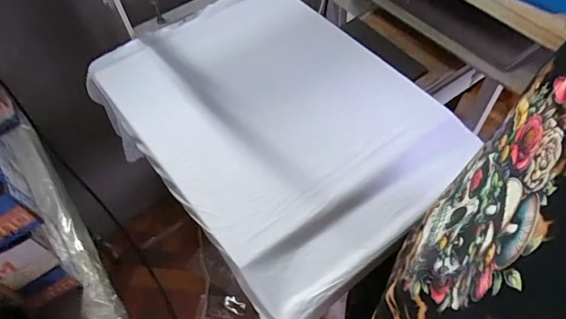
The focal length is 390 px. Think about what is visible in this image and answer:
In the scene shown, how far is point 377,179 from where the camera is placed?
1.884 ft

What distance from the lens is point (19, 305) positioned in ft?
1.83

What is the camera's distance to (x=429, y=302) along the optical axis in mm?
291

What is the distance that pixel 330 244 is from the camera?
20.70 inches

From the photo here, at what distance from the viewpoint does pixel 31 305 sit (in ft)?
1.87

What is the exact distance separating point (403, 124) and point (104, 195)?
1.19m

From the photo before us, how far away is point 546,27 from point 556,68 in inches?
17.15

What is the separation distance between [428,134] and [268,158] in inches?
10.02

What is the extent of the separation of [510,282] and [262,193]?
405mm

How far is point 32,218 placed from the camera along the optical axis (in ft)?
1.66

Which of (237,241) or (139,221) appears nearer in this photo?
(237,241)

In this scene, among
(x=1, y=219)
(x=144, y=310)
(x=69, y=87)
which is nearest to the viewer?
(x=1, y=219)

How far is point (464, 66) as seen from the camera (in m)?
0.84

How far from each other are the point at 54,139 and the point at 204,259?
63.7 centimetres

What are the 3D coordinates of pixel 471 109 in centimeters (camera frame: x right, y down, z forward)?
(54.5, -14.0, 113.9)

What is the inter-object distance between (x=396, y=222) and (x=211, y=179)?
0.902 ft

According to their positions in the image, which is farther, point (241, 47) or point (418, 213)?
point (241, 47)

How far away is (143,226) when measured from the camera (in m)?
1.54

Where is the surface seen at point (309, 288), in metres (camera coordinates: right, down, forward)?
(0.033, 0.164, 0.489)

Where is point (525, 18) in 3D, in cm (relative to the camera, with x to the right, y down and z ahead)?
(37.2, -21.4, 61.4)

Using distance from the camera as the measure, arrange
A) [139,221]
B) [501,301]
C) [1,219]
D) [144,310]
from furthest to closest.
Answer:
[139,221] > [144,310] > [1,219] > [501,301]

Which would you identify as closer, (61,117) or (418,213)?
(418,213)

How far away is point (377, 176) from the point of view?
576mm
